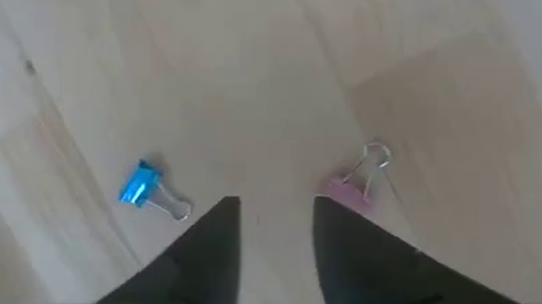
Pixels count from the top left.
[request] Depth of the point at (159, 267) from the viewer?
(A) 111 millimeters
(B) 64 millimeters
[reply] (B) 64 millimeters
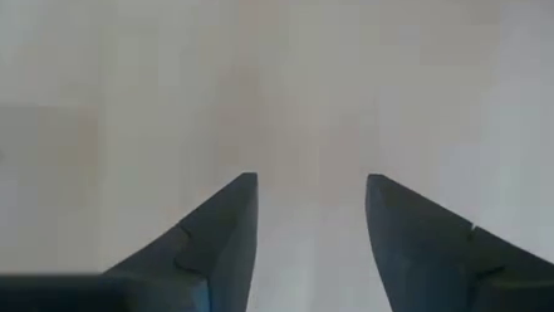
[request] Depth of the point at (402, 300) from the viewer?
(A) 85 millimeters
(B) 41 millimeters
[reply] (A) 85 millimeters
